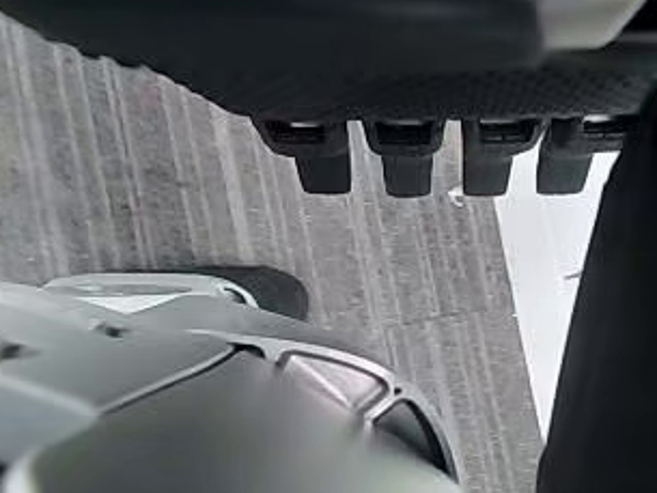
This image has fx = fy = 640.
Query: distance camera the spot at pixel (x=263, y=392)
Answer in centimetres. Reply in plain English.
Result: The spot at pixel (x=263, y=392) sits 10 centimetres from the camera.
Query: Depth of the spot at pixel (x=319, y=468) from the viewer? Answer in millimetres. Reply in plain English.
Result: Seen from the camera, the spot at pixel (x=319, y=468) lies at a depth of 87 millimetres.
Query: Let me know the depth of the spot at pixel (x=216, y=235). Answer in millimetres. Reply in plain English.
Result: The distance between the lens and the spot at pixel (x=216, y=235) is 637 millimetres.
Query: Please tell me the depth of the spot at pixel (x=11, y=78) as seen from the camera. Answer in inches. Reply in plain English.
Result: The depth of the spot at pixel (x=11, y=78) is 24 inches.
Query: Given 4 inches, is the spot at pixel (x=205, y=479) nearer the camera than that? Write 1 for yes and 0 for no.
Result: 1
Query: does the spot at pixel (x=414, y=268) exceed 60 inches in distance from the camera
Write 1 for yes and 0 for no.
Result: 0
